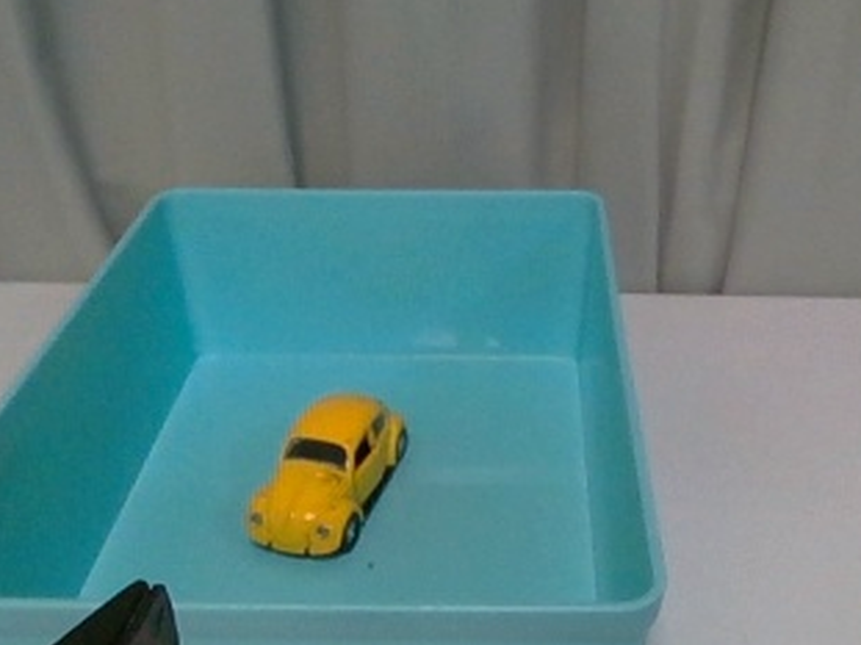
**Question:** So how long's the beetle? Give it in inches. Round it. Digits only.
**Answer:** 3

**Question:** Is the beetle more than 3 inches wide, edge to edge?
**Answer:** nope

**Question:** What's the depth to the beetle? Give it in inches. Round it. Digits only.
**Answer:** 18

